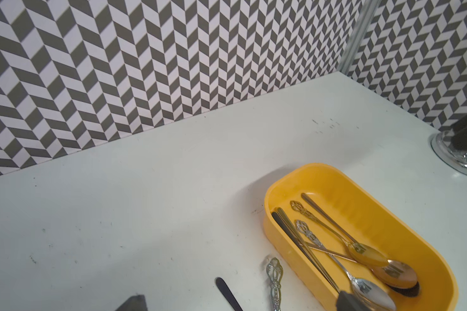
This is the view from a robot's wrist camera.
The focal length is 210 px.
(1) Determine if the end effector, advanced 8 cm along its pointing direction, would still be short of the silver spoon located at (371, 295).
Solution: yep
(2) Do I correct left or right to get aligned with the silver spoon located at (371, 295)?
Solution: right
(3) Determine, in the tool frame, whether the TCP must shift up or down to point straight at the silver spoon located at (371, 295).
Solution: down
